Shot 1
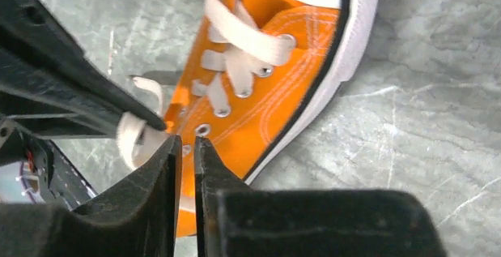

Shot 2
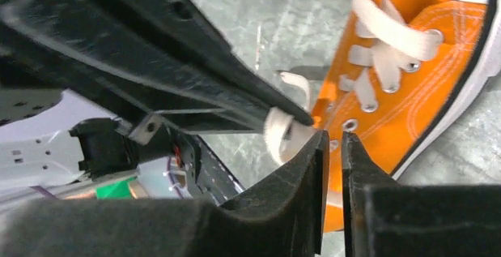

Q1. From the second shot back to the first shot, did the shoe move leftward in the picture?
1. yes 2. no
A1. 1.

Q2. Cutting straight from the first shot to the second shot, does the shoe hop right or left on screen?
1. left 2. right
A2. 2.

